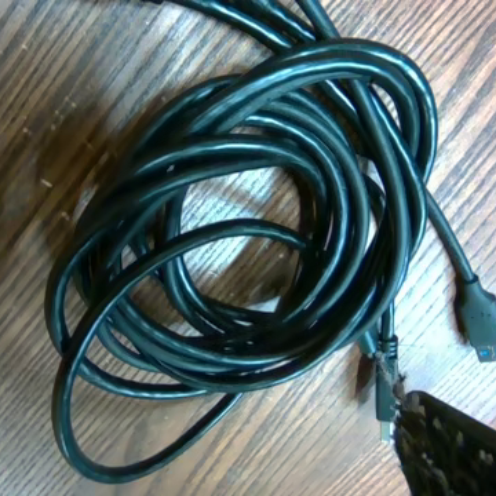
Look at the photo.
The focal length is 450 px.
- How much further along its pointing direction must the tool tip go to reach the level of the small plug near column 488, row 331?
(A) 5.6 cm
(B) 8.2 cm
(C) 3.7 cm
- B
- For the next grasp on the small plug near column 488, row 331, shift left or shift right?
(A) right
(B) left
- A
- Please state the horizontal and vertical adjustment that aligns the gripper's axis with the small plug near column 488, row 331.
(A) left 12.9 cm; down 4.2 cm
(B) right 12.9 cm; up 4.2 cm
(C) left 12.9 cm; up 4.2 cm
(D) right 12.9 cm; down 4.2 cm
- D
